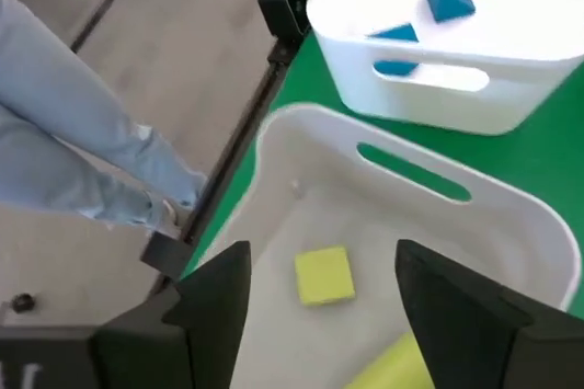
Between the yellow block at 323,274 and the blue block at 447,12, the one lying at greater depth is the blue block.
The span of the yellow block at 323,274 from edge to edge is 3 cm.
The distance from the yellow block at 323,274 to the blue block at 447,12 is 21 cm.
